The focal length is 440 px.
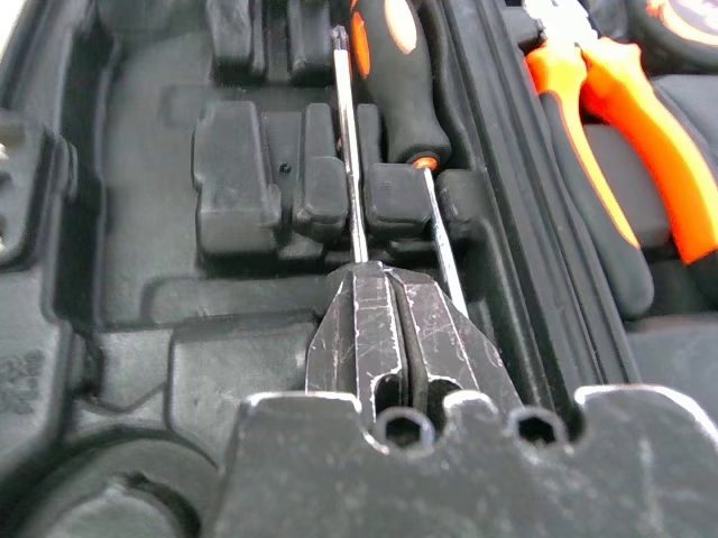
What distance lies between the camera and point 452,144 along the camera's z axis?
5.54 inches

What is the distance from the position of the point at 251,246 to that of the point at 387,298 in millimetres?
54

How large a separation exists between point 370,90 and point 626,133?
88mm

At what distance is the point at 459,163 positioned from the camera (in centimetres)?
13.8

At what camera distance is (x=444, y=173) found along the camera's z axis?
133mm

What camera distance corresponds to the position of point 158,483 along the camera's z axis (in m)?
0.10

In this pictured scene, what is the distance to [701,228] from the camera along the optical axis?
132 mm

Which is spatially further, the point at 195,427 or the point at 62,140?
the point at 62,140

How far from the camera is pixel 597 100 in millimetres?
155

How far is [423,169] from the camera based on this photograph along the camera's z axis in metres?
0.14

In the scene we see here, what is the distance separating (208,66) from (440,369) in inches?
5.76

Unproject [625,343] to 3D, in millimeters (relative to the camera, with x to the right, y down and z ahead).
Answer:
(69, 19, 112)

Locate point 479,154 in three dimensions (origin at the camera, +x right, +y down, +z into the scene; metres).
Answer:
(0.038, -0.035, 0.136)

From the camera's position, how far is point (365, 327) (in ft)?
0.24

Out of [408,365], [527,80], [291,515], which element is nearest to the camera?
[291,515]

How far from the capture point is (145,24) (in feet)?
0.54

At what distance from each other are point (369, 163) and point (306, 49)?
0.184 ft

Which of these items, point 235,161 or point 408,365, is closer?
point 408,365

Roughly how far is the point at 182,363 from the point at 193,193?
0.06 meters

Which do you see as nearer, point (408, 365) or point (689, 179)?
point (408, 365)

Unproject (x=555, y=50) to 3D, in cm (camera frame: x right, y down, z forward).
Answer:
(7.0, -7.5, 15.3)

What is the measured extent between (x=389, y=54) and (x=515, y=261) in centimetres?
8.2

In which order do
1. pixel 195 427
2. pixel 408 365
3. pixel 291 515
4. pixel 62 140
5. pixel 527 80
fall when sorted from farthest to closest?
pixel 527 80 → pixel 62 140 → pixel 195 427 → pixel 408 365 → pixel 291 515
